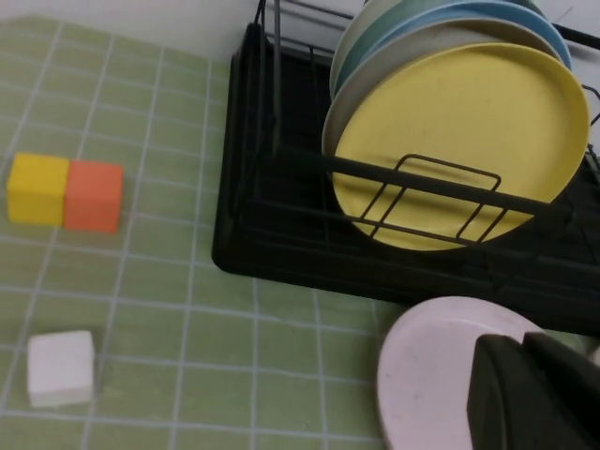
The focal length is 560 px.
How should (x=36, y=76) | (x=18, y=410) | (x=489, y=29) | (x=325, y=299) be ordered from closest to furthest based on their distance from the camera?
(x=18, y=410), (x=489, y=29), (x=325, y=299), (x=36, y=76)

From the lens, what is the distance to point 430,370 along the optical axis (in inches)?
17.43

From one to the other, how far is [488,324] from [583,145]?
16.3cm

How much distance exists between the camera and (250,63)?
0.599 metres

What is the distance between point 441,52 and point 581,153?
0.494ft

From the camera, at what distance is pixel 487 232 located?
0.432m

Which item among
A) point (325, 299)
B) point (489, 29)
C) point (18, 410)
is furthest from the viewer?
point (325, 299)

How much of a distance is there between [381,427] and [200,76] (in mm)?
409

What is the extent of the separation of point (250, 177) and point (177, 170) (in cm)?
12.3

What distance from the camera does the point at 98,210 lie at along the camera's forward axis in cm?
41.6

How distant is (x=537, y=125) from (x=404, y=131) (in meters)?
0.102

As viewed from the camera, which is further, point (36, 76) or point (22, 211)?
point (36, 76)

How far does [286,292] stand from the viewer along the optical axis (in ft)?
1.475

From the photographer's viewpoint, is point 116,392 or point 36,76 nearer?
point 116,392

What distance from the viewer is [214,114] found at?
1.892 ft

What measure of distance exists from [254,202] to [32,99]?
0.256 meters

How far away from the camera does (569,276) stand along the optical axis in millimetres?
534

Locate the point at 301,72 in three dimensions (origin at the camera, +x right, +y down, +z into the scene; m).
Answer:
(0.005, -0.187, 0.659)

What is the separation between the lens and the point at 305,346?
0.422 metres

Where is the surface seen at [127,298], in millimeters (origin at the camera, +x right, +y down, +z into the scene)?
(-120, 46, 402)

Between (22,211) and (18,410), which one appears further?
(22,211)

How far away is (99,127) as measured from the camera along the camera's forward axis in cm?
51.1

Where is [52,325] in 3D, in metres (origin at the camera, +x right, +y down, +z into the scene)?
(-0.159, 0.061, 0.372)
